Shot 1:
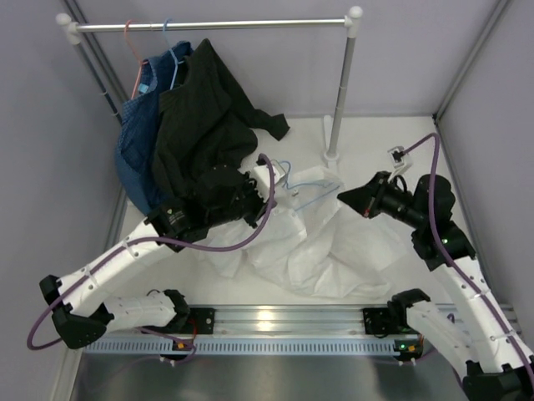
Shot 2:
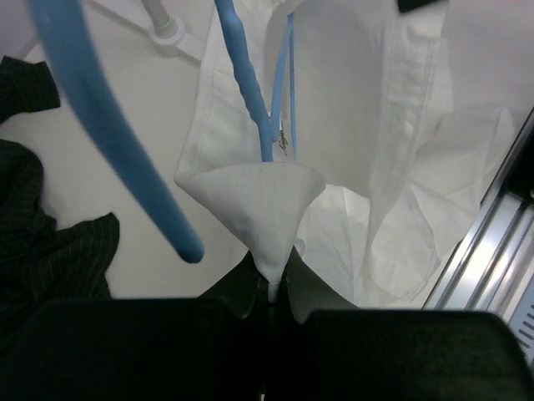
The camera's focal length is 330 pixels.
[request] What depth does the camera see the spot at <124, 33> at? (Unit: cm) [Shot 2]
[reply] ~52 cm
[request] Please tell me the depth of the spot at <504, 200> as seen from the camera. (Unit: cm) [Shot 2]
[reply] ~42 cm
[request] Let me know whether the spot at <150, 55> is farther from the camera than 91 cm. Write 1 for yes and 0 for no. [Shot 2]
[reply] 0
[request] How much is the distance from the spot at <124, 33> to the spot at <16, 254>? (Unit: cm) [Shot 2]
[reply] ~37 cm
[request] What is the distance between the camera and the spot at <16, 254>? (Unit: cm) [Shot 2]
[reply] ~41 cm
